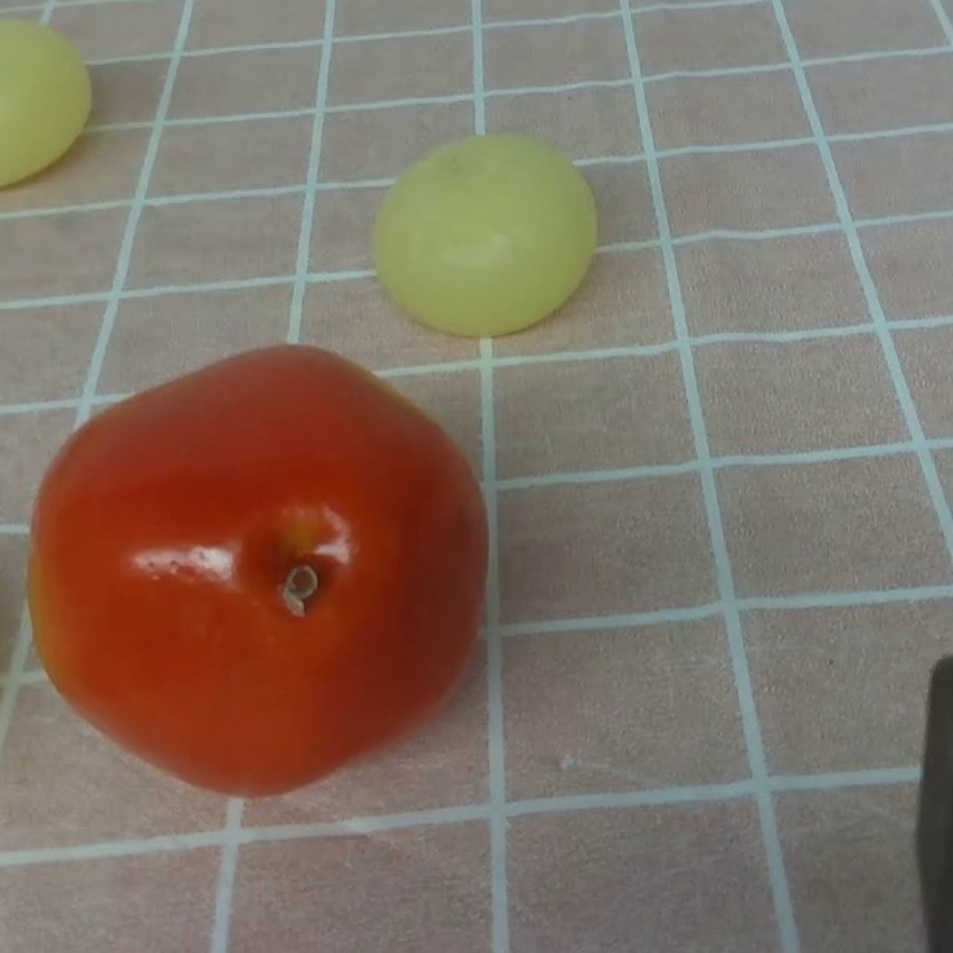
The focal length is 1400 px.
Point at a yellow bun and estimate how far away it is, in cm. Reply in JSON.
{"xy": [482, 234], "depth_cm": 32.0}
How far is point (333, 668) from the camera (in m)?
0.22
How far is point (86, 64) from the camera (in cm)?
44.6
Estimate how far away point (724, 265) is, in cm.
35.6
